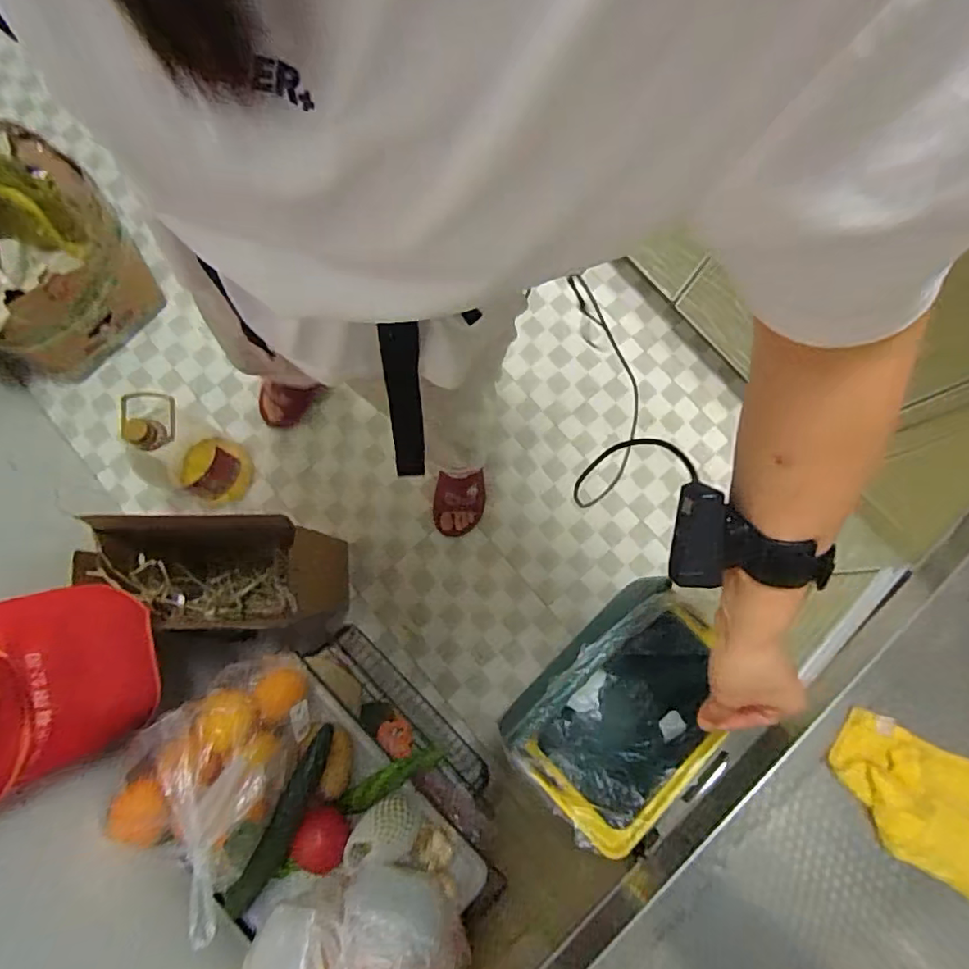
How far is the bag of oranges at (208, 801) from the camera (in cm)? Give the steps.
Endpoints: (307, 676), (188, 934)
Real size ≈ 32.1 cm
Apparent size = √((307 - 188)² + (934 - 676)²) = 284 px
Focal length ≈ 570 px
Depth = focal length · real size / apparent size = 570 · 32.1 / 284 = 64.4 cm
